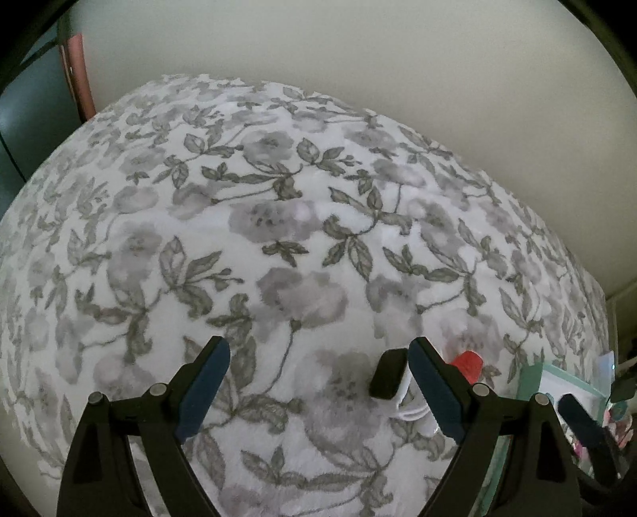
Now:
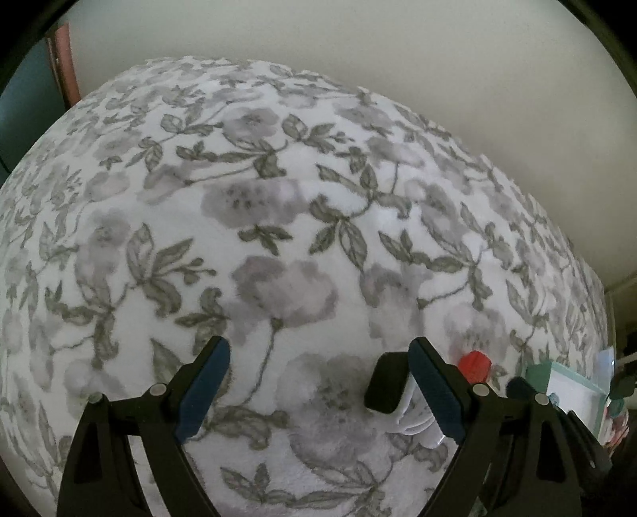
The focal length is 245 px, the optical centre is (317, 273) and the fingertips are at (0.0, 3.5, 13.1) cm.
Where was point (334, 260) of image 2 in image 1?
[344, 271]
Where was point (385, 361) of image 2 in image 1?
[387, 356]
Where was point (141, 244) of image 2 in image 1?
[174, 255]
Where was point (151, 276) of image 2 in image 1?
[184, 282]
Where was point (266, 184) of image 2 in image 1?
[285, 205]
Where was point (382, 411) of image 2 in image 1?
[384, 398]
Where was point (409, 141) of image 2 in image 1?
[412, 162]
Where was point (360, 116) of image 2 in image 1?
[367, 139]
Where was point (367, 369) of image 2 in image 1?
[372, 364]
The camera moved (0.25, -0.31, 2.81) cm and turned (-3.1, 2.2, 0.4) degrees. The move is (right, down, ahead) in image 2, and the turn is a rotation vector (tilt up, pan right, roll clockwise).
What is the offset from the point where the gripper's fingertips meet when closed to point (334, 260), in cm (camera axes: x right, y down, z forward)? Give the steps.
Match in image 1: (344, 271)
Lens distortion: small
Corrected for the turn = (344, 271) rotated by (3.1, -2.2, -0.4) degrees = (334, 258)
Parallax in y = 258 − 260 = -2 px, too small to triangulate
Estimated depth ≈ 16.5 cm
Right of the camera = (x − centre x) × depth ÷ focal length = (334 − 317) × 16.5 ÷ 245 = 1.1 cm
Down from the camera = (y − centre y) × depth ÷ focal length = (260 − 273) × 16.5 ÷ 245 = -0.9 cm
From the fingertips = (right, down, depth) − fingertips = (1.1, -0.9, 16.5) − (0.0, 3.5, 13.1) = (1.1, -4.4, 3.4) cm
Between the fingers? no
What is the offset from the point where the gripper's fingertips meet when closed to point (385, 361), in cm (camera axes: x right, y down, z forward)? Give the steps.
Match in image 1: (387, 356)
Lens distortion: small
Corrected for the turn = (387, 356) rotated by (3.1, -2.2, -0.4) degrees = (376, 340)
Parallax in y = 340 − 361 = -21 px
Pixels from centre = 340 − 273 = 67 px
Depth = (focal length × move down − pixels from centre × move ahead) ÷ parallax = (245 × (-0.31) − 67 × 2.81) ÷ (-21) = (-75.95 − 188.27) ÷ (-21) = -264.22 ÷ (-21) = 12.6 cm
Right of the camera ≈ 3.8 cm
Down from the camera ≈ 4.9 cm
From the fingertips = (right, down, depth) − fingertips = (3.8, 4.9, 12.6) − (0.0, 3.5, 13.1) = (3.8, 1.4, -0.5) cm
Between the fingers? maybe
